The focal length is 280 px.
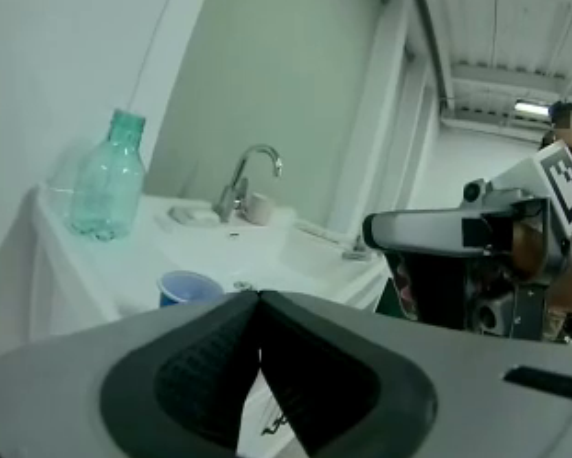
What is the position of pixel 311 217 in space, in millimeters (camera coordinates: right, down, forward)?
(168, -69, 1823)

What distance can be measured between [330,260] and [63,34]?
986 mm

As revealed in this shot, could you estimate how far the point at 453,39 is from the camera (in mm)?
2456

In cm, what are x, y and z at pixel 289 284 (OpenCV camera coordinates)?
(1.3, 17.8, 91.7)

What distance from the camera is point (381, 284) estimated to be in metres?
0.985

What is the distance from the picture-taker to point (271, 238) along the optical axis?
0.989 metres

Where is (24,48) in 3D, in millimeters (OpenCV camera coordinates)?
(-481, -300, 305)

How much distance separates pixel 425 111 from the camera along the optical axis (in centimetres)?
326.2

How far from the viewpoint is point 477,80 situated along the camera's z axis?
2.884 meters

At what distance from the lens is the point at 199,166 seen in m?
0.936

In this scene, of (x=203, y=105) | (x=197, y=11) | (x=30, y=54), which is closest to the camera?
(x=30, y=54)

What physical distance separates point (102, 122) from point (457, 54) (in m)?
3.890

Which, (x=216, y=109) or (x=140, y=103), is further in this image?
(x=216, y=109)

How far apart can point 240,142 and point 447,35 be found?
3.002 m

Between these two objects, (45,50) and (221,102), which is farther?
(221,102)

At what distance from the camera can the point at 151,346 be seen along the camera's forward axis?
73mm

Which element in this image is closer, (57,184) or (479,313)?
(479,313)

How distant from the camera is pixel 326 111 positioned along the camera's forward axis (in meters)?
1.547

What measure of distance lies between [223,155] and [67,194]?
2.025 ft

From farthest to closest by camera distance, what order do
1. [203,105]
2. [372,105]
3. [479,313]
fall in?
[372,105] → [203,105] → [479,313]

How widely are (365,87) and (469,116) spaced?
311.3 cm

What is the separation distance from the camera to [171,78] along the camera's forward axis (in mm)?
572

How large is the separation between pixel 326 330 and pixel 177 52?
27.76 inches
